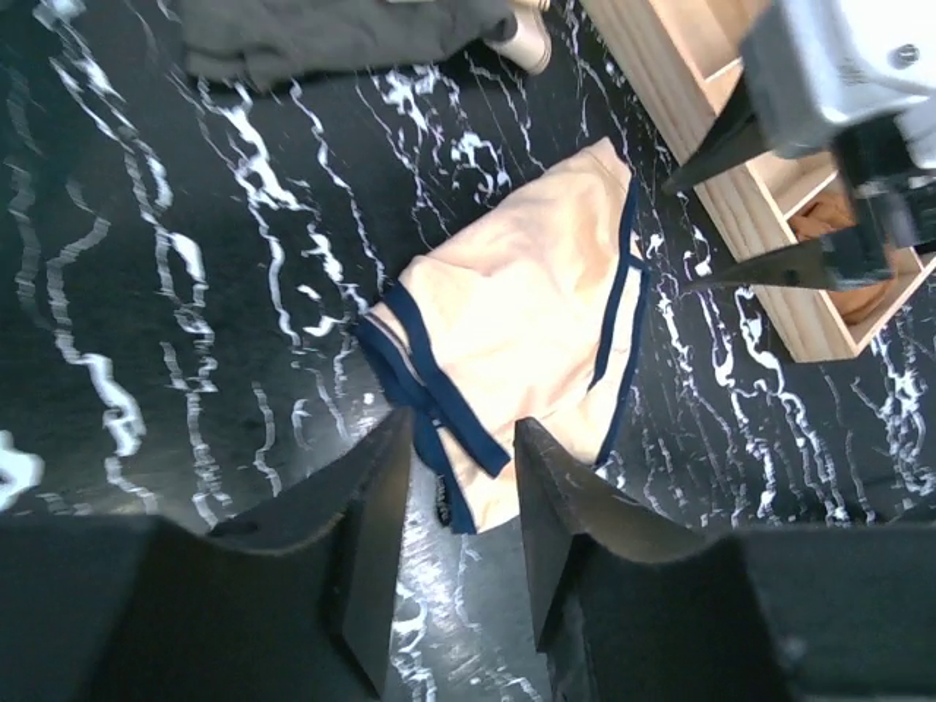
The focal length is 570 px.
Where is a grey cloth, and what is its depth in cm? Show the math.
Location: (268, 43)
Edge pixels: (186, 44), (465, 44)
Apparent size = 465 - 186 = 279 px
True size ≈ 15.9 cm
Depth = focal length * true size / apparent size = 570 * 15.9 / 279 = 32.5 cm
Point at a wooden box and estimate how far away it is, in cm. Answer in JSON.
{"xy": [674, 47], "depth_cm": 37.6}
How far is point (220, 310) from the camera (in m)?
0.30
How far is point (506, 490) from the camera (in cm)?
33.0
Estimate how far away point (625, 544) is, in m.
0.07
